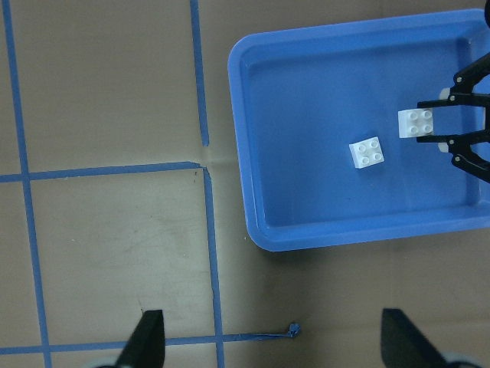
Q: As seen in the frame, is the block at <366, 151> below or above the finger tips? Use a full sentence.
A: The block at <366, 151> appears above the finger tips in the frame.
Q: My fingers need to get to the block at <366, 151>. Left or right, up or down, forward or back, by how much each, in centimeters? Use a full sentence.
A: Reaching the block at <366, 151> means the fingers travel 13.5 centimeters right, 6.7 centimeters up and 29.5 centimeters forward.
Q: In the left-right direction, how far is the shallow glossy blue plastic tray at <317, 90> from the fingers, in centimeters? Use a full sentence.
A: The side-to-side move that centers the gripper on the shallow glossy blue plastic tray at <317, 90> is 7.6 centimeters right.
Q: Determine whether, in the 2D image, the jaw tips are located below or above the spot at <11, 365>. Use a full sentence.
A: In the 2D image, the jaw tips are above the spot at <11, 365>.
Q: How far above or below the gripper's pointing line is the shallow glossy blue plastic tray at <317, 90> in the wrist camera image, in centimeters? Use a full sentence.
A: In the eye-in-hand camera, the up/down gap between the gripper's aim and the shallow glossy blue plastic tray at <317, 90> is 14.5 centimeters up.
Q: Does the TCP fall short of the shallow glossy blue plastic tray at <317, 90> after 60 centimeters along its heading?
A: No.
